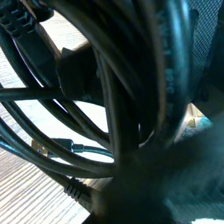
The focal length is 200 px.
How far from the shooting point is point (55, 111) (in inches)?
4.58

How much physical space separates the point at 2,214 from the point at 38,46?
0.851 feet

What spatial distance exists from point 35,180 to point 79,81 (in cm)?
26.1

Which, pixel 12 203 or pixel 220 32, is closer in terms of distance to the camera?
pixel 220 32

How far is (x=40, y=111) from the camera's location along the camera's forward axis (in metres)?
0.313

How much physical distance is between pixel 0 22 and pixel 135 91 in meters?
0.071

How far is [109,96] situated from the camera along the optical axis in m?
0.065

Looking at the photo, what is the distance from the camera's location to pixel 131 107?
65 mm

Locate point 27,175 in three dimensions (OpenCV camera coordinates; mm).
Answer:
(-119, 90, 297)

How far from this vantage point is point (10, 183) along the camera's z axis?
27.9 centimetres

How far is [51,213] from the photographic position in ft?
1.067

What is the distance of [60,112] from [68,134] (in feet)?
0.796

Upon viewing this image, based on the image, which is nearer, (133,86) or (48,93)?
(133,86)

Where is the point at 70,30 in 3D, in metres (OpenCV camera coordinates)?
(-0.072, -0.140, 0.356)

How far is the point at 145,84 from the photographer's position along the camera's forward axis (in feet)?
0.197

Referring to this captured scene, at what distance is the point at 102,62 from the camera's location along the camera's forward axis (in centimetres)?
6.2

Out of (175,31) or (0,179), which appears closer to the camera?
(175,31)
